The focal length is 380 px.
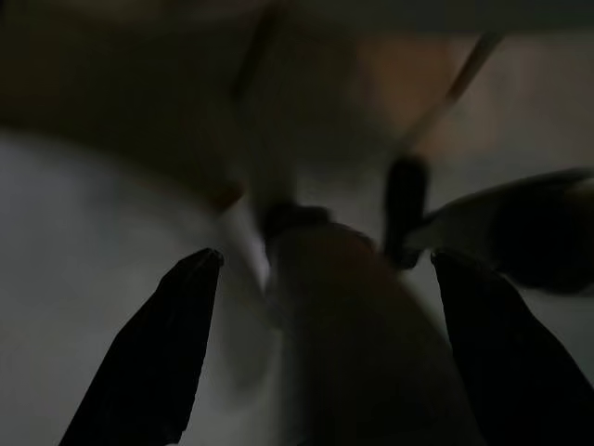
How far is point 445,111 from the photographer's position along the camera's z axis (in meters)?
0.644

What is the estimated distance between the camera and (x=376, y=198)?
0.621m

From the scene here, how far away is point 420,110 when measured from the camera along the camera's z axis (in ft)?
2.070

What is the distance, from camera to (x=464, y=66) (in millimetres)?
629

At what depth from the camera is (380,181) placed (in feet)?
2.045
